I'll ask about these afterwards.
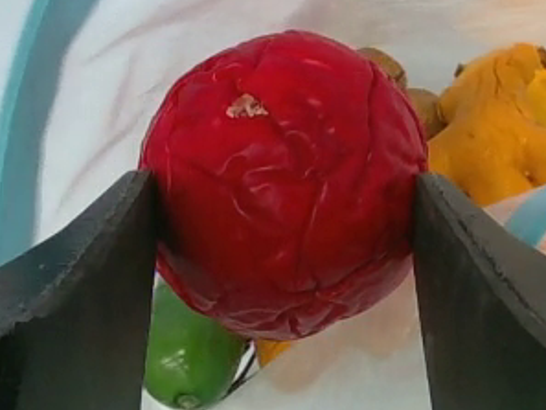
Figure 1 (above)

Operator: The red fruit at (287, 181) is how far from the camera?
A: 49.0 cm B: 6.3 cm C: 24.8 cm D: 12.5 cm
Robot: D: 12.5 cm
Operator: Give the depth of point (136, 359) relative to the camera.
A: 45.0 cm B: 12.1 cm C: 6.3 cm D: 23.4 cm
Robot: B: 12.1 cm
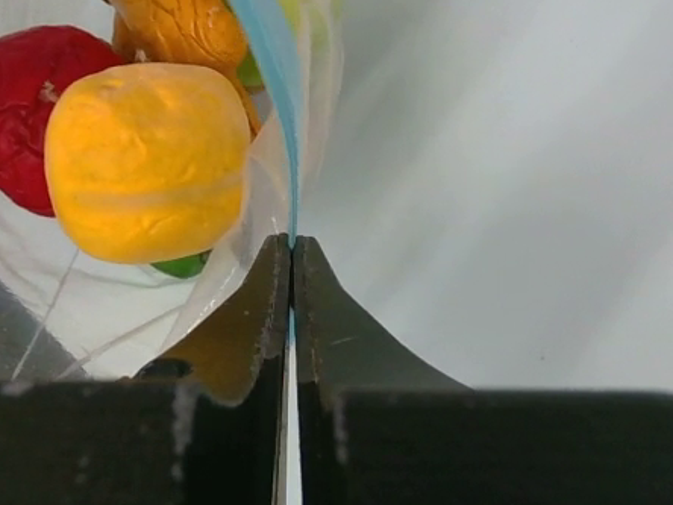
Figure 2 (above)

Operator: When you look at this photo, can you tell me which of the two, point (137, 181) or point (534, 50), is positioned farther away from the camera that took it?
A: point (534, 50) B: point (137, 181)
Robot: A: point (534, 50)
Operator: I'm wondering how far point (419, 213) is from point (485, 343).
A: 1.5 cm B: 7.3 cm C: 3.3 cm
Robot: B: 7.3 cm
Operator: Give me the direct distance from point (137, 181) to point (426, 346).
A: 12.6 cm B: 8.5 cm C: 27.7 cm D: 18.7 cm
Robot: D: 18.7 cm
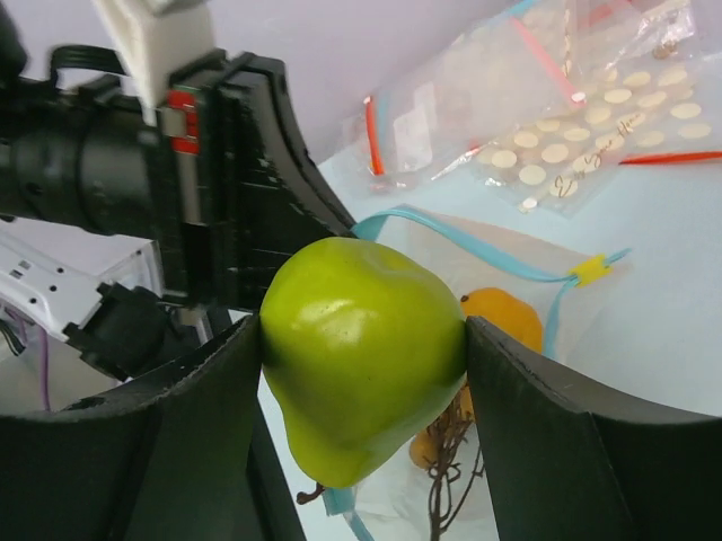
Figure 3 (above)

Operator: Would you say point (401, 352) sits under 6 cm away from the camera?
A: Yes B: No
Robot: B: No
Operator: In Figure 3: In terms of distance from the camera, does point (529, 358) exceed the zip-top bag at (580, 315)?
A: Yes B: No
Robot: B: No
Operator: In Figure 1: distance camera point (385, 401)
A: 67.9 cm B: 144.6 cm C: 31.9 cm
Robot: C: 31.9 cm
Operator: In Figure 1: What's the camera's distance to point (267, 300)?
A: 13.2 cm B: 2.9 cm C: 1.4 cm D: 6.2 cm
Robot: A: 13.2 cm
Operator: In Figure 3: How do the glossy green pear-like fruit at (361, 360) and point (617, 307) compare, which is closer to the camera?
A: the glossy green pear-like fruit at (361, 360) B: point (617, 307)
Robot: A: the glossy green pear-like fruit at (361, 360)
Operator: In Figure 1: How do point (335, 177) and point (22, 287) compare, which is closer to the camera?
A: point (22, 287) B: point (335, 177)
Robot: A: point (22, 287)
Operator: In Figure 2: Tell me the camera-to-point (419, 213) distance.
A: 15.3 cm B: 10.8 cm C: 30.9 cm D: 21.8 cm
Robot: C: 30.9 cm
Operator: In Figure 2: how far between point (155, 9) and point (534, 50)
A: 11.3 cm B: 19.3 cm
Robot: B: 19.3 cm
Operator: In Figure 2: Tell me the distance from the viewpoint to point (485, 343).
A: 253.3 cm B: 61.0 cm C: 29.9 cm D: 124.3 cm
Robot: C: 29.9 cm
